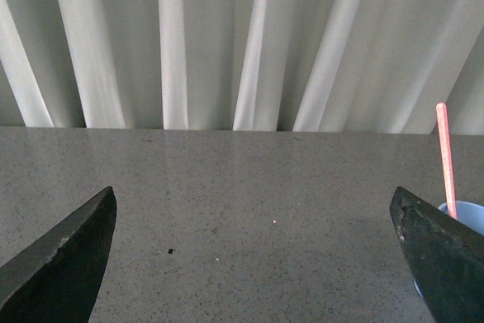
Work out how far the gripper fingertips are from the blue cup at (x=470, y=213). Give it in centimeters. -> 33.0
